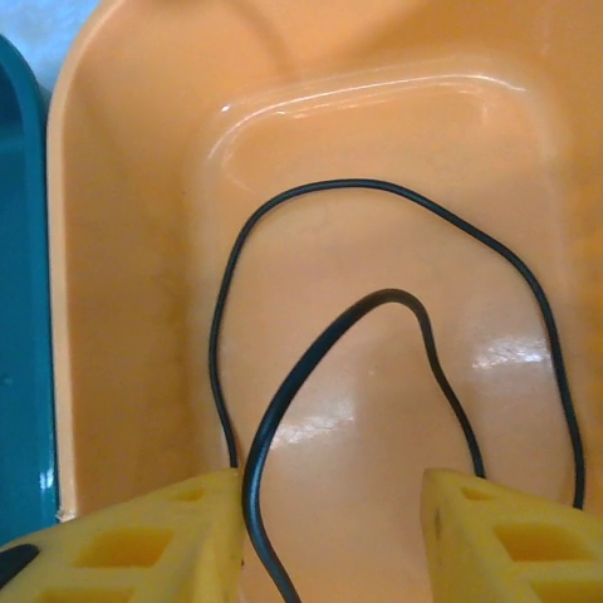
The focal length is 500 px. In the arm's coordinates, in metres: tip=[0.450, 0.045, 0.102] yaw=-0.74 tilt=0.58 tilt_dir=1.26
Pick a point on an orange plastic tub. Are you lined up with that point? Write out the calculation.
Orange plastic tub: at (538, 116)
Spot straight below the gripper: (394, 422)
Gap right in the picture ≈ 0.050 m
Gap up in the picture ≈ 0.105 m
Picture right, in the arm's axes = (cos(yaw), sin(yaw)) = (cos(-0.74), sin(-0.74)) = (0.738, -0.674)
Picture up, in the arm's axes = (-sin(yaw), cos(yaw)) = (0.674, 0.738)
Move = gap right × picture right + gap up × picture up = 0.050 × (0.738, -0.674) + 0.105 × (0.674, 0.738) = (0.108, 0.044) m
Target = tip + move = (0.450, 0.045) + (0.108, 0.044) = (0.558, 0.089) m
Distance to move = √(0.108² + 0.044²) = 0.117 m
Lined up (within 0.02 m)? 0.117 ≥ 0.02, so no
